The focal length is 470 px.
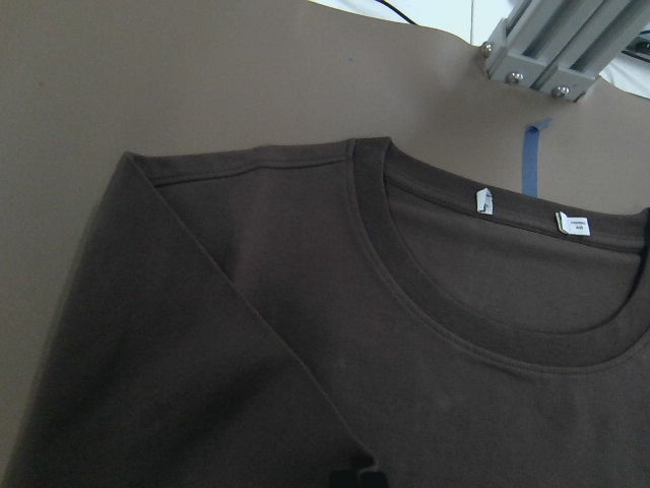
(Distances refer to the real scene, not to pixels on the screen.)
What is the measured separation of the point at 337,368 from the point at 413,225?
3.49 inches

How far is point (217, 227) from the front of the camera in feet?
0.768

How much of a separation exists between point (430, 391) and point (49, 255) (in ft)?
0.608

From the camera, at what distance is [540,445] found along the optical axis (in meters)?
0.221

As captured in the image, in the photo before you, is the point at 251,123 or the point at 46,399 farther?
the point at 251,123

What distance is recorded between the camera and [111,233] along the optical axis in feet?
0.729

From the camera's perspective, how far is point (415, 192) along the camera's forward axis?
10.43 inches

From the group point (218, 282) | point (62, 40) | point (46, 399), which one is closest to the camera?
point (46, 399)

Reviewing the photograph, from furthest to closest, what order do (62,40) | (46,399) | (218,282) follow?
(62,40) → (218,282) → (46,399)

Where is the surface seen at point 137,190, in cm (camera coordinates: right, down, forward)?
(-9.3, -2.8, 23.3)

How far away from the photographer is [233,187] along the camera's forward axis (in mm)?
244

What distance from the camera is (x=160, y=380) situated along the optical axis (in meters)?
0.201

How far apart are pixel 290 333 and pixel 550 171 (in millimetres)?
191

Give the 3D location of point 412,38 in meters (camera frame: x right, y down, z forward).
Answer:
(0.058, -0.137, 0.311)

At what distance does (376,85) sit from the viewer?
29.1 cm

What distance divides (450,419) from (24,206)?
0.725ft

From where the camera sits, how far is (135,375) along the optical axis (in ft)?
0.655

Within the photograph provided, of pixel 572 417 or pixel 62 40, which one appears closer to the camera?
pixel 572 417

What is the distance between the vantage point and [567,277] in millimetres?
262

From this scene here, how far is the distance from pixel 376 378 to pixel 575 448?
0.332 feet

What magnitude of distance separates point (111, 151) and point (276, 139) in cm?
8.5

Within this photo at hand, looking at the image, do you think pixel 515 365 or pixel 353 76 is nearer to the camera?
pixel 515 365

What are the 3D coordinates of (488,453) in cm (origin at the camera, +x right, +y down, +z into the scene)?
(7.4, 9.4, 21.5)
